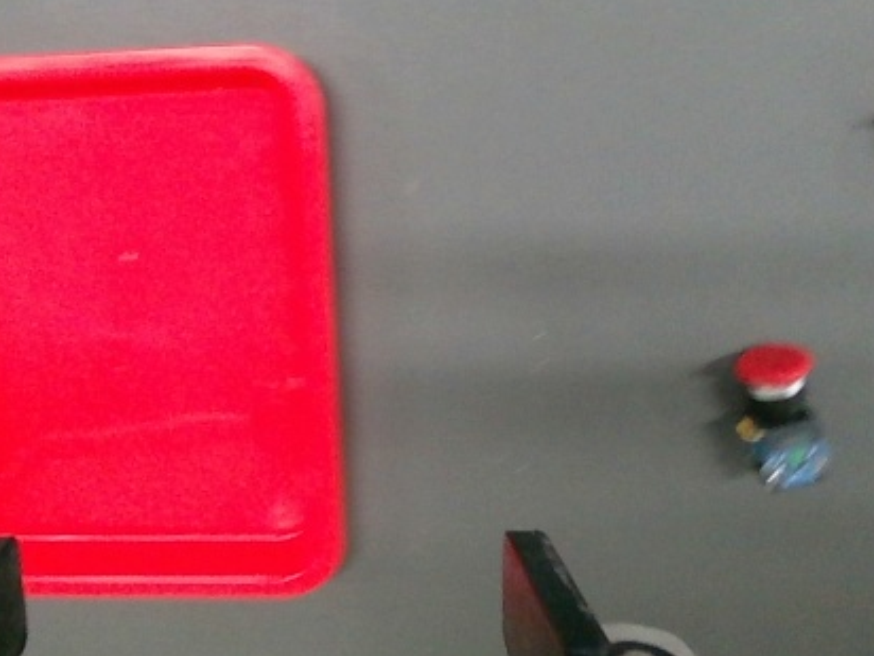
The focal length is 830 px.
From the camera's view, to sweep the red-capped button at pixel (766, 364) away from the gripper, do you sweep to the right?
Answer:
yes
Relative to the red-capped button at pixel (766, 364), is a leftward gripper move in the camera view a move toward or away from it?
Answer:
away from
